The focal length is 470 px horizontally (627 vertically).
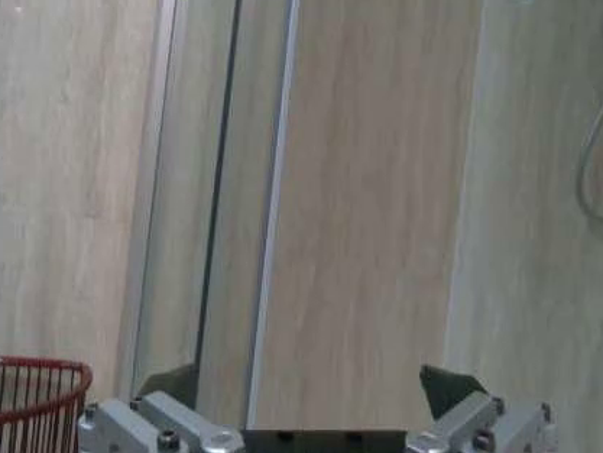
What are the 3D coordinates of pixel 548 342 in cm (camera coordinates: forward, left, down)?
(106.3, -54.4, 19.1)

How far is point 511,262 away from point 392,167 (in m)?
0.33

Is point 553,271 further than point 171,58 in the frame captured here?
Yes

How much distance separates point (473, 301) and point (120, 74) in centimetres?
93.5

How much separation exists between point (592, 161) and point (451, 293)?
1.367 feet

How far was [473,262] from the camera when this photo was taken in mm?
1257

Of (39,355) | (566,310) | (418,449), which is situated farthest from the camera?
(566,310)

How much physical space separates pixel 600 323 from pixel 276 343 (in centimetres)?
67.4

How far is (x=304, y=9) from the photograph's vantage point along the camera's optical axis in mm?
1032

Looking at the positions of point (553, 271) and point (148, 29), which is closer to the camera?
point (148, 29)

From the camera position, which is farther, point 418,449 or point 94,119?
point 94,119

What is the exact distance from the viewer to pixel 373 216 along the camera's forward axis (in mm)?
1205

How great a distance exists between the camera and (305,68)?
3.469 ft

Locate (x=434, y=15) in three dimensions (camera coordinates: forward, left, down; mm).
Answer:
(1270, -353, -423)

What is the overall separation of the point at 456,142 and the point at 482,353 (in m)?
0.43

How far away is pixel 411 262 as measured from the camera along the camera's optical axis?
4.164 feet

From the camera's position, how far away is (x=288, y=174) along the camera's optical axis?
42.09 inches

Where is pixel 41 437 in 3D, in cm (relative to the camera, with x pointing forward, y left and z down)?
(81.7, 45.9, 27.9)

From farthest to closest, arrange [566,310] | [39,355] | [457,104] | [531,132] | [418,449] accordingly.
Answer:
[457,104], [531,132], [566,310], [39,355], [418,449]

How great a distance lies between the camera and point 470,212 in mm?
1289

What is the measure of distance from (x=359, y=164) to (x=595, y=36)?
1.822 feet

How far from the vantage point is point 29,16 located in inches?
32.30

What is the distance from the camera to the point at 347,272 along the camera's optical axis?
117.5cm
